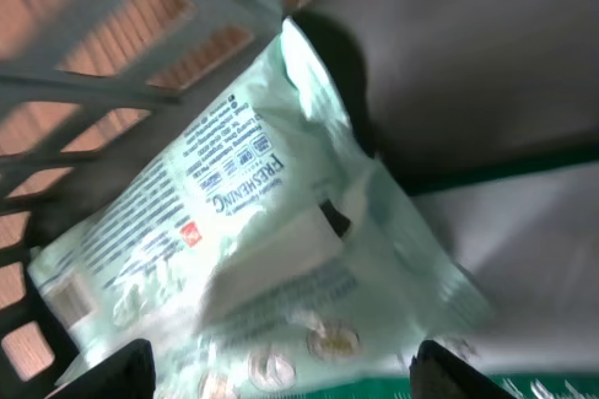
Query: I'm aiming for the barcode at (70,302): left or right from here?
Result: left
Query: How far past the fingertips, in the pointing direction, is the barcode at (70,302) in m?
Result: 0.028
